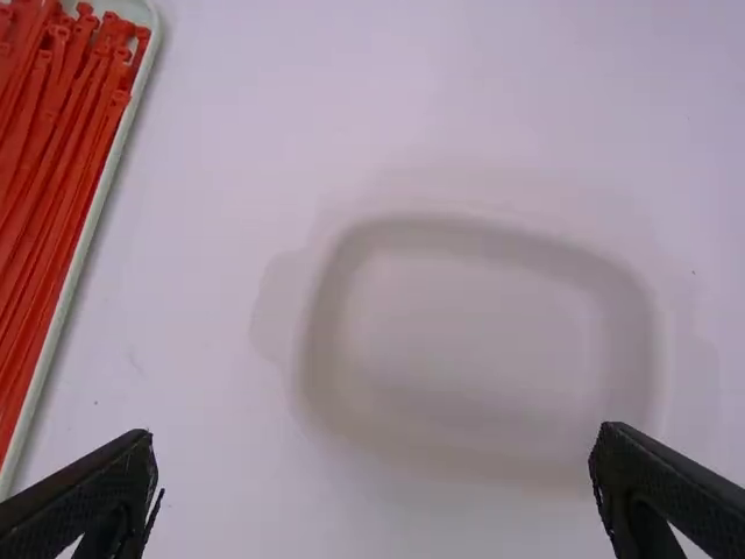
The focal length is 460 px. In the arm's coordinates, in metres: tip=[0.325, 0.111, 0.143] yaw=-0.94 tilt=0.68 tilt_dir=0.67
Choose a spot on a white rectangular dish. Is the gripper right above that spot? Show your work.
White rectangular dish: pixel (470, 338)
Going straight down, the gripper lands at: (389, 413)
Gap right in the image ≈ 0.048 m
Gap up in the image ≈ 0.043 m
Image right, in the arm's axes = (cos(yaw), sin(yaw)) = (cos(-0.94), sin(-0.94)) = (0.590, -0.808)
Image up, in the arm's axes = (-sin(yaw), cos(yaw)) = (0.808, 0.590)
Move = gap right × image right + gap up × image up = 0.048 × (0.590, -0.808) + 0.043 × (0.808, 0.590) = (0.063, -0.013) m
New position = tip + move = (0.325, 0.111) + (0.063, -0.013) = (0.388, 0.098) m
Length of the move = √(0.063² + (-0.013)²) = 0.064 m
Lined up (within 0.02 m)? 0.064 ≥ 0.02, so no
